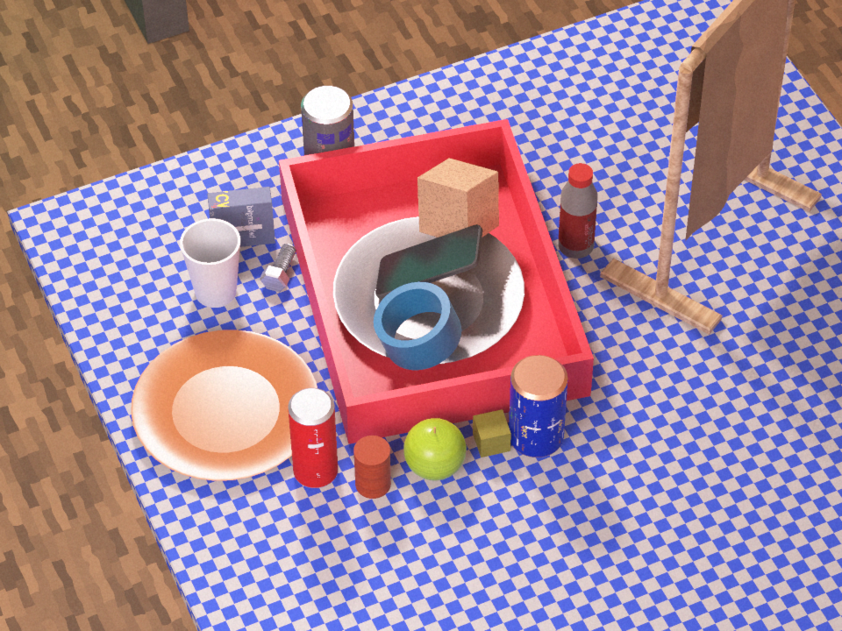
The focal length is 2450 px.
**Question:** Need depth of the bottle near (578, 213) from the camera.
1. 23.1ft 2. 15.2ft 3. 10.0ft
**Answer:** 3

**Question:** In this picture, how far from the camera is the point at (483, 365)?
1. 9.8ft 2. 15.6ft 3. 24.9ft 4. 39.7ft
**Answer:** 1

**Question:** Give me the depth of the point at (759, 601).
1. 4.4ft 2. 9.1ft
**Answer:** 2

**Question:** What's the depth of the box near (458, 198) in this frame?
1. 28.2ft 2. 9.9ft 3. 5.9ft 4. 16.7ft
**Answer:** 2

